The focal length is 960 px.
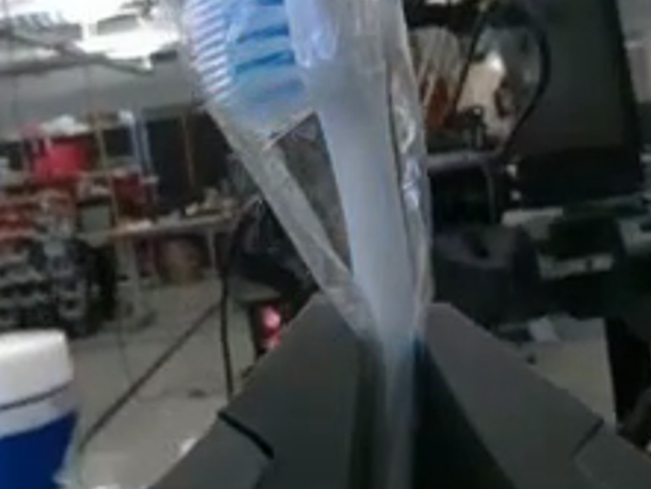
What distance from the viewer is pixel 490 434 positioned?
7.4 centimetres

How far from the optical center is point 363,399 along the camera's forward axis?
0.278 feet

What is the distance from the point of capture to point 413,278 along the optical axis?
9.5cm

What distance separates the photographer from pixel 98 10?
4666 mm

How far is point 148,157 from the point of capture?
459.7 centimetres

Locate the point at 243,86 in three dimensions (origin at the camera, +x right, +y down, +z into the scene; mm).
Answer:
(-8, -15, 92)

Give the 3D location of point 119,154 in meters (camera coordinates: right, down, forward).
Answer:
(-1.002, -0.439, 4.575)

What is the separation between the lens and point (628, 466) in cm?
6.9

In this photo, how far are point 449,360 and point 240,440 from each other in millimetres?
25

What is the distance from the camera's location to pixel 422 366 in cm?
9.1

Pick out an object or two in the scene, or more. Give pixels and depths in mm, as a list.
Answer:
- wrapped blue toothbrush (301,78): 89 mm

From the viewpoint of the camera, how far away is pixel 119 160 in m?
4.57
